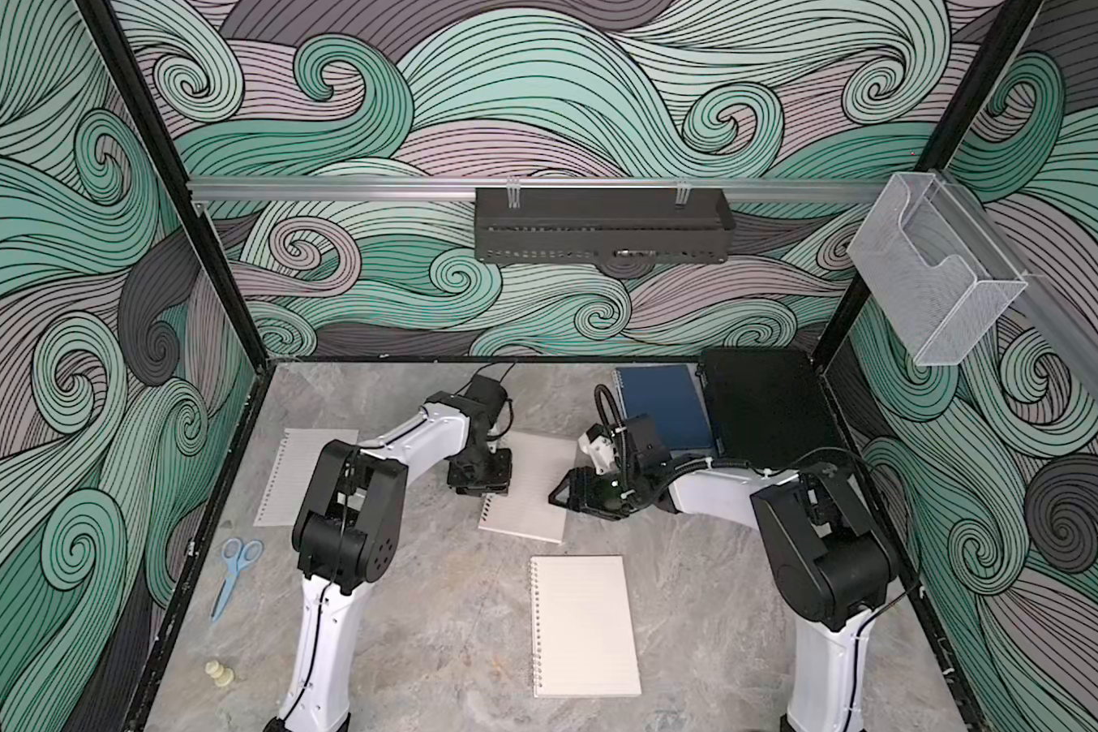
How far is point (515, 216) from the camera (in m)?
0.95
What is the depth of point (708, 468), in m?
0.69
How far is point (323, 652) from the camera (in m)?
0.61
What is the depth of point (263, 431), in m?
1.12
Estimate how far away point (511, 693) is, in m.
0.82
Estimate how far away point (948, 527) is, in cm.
92.0
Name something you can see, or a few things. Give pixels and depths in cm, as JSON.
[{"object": "small yellow-green object", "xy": [222, 676], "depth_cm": 80.6}, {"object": "near open spiral notebook", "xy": [582, 644], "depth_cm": 85.1}, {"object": "blue handled scissors", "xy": [238, 554], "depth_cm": 94.4}]
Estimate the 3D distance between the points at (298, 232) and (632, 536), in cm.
79.0
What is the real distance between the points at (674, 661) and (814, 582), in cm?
39.2
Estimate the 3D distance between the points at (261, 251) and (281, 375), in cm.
25.6
